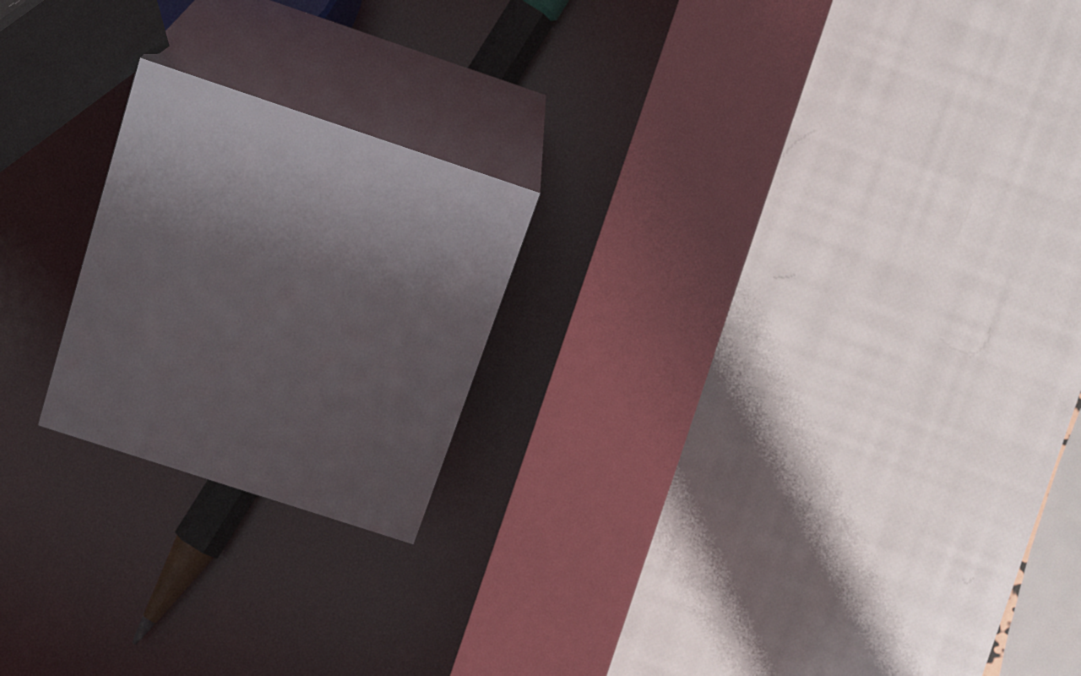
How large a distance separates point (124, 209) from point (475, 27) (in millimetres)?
88

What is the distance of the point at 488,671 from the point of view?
0.149 meters

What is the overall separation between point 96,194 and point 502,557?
187 mm

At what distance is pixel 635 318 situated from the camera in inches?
5.90

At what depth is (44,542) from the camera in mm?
315

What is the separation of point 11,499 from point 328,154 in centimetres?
10.2

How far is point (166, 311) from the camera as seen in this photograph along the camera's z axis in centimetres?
25.5

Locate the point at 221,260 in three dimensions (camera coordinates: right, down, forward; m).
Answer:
(-0.041, -0.010, 0.253)

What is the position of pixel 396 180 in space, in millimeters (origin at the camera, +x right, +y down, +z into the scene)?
(-18, -20, 249)

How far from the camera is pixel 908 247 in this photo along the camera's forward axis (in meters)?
0.321

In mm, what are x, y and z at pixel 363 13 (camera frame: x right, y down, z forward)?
(-29, -52, 320)

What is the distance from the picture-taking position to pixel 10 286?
1.042 feet

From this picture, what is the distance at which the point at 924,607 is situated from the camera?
31.8 cm

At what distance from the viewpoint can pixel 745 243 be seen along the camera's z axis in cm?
15.0

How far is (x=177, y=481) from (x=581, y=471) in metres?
0.178

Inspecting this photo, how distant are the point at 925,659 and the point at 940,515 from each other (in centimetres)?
2.3

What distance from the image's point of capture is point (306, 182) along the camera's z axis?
24.9cm
